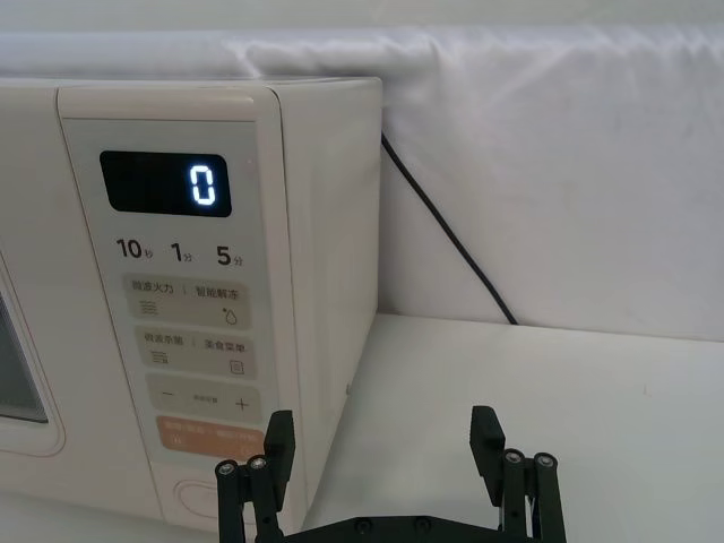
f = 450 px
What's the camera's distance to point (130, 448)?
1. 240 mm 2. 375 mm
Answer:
1.
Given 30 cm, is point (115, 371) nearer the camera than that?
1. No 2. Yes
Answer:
2.
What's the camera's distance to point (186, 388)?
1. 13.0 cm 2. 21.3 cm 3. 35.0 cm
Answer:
2.
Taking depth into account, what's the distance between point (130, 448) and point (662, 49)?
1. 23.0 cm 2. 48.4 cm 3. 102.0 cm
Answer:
2.
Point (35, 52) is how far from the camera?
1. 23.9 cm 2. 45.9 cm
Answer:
2.
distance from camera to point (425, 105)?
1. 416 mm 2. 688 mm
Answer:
1.
